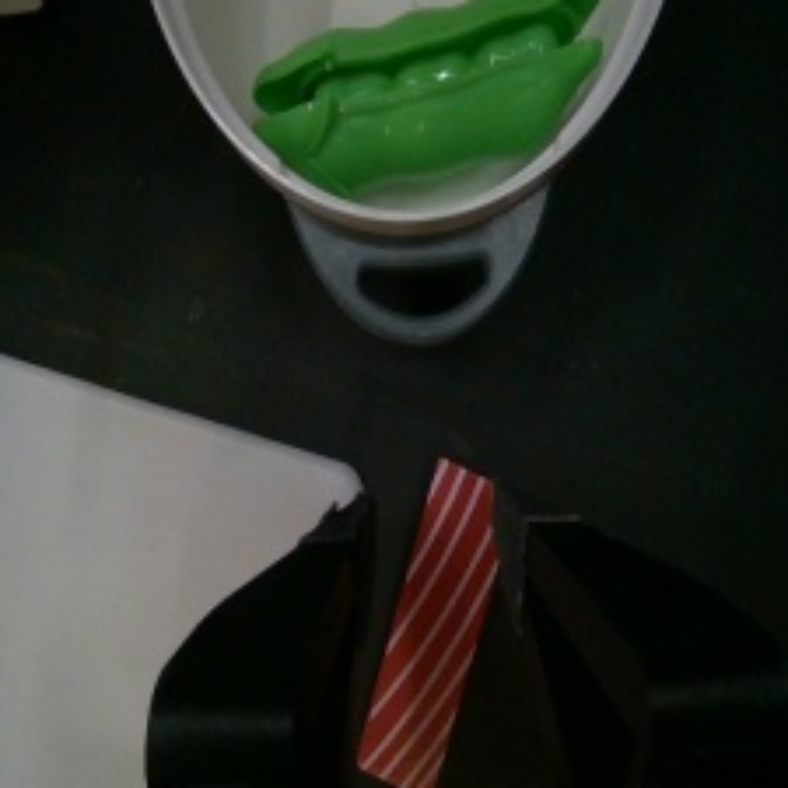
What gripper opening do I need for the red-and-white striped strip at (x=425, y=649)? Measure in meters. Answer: 0.025 meters
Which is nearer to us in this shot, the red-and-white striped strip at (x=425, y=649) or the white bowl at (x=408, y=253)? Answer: the white bowl
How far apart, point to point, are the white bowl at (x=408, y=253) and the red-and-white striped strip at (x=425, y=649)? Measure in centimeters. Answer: 8.8 centimeters
